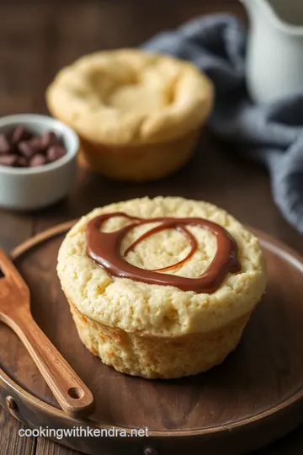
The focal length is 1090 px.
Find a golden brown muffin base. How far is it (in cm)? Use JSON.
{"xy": [157, 347], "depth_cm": 46.2}
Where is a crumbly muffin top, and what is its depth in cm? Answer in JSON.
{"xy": [156, 255], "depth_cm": 48.5}
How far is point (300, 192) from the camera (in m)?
0.602
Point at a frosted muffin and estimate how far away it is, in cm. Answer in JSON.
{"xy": [162, 285], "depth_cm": 46.1}
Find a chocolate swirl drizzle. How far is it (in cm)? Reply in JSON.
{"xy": [124, 269], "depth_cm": 46.9}
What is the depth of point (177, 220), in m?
0.502
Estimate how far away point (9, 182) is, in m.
0.590
